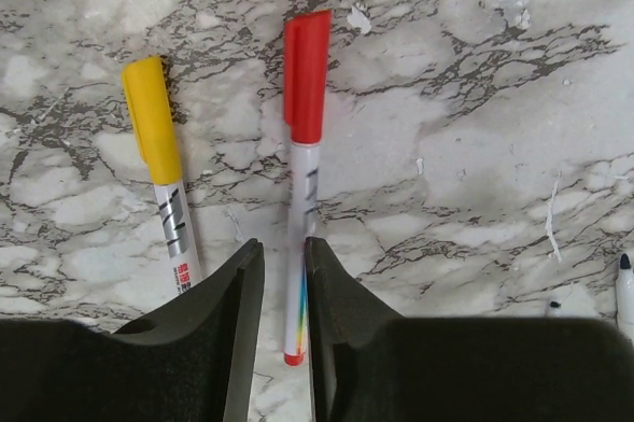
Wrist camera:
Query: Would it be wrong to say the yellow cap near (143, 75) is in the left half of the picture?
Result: no
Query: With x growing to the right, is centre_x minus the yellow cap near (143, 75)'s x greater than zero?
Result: yes
